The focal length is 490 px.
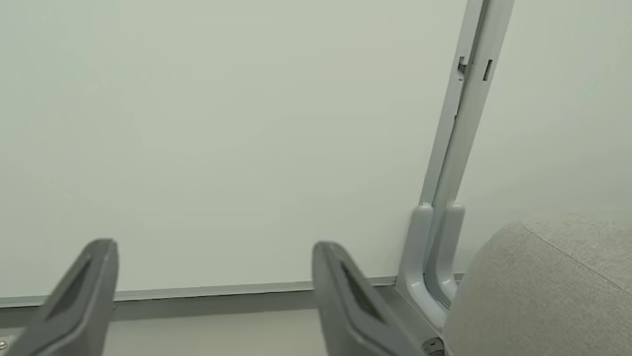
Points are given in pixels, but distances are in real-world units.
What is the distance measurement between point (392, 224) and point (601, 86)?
17.45 inches

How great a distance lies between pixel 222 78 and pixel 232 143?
0.342 ft

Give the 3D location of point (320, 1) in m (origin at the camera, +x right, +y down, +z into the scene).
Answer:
(0.004, -0.259, 0.772)

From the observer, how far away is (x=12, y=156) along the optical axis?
0.666 meters

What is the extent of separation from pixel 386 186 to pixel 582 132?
0.394 m

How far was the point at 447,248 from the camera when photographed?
1.023 m

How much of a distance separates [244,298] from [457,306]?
1.370ft

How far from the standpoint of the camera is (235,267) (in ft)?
2.889

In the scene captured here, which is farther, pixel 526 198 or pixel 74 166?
pixel 526 198

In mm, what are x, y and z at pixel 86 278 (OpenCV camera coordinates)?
(-42, 18, 83)

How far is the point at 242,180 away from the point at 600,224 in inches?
19.27

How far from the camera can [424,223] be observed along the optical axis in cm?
97.8

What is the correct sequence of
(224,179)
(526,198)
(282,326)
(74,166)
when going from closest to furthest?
(74,166)
(224,179)
(282,326)
(526,198)

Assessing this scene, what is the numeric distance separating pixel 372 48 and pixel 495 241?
34.4 centimetres

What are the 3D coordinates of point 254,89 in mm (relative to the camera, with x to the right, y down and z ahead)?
(-96, -138, 779)

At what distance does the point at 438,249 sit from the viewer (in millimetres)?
1015

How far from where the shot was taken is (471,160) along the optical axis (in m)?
0.981

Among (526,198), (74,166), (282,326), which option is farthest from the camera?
(526,198)

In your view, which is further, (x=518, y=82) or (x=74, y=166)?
(x=518, y=82)

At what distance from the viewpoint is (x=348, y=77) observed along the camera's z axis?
0.832 meters

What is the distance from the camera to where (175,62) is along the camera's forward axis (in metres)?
0.718

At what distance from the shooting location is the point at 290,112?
0.815 meters

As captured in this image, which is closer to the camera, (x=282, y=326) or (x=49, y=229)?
(x=49, y=229)
